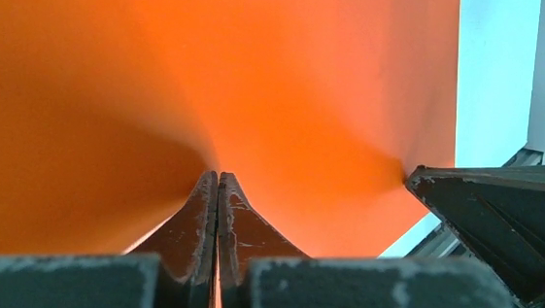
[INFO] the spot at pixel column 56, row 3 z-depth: 4.0 in
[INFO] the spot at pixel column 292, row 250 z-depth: 3.3 in
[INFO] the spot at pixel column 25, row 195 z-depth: 4.2 in
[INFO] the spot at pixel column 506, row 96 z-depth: 21.1 in
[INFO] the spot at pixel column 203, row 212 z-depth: 4.0 in
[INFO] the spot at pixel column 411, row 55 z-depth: 9.1 in
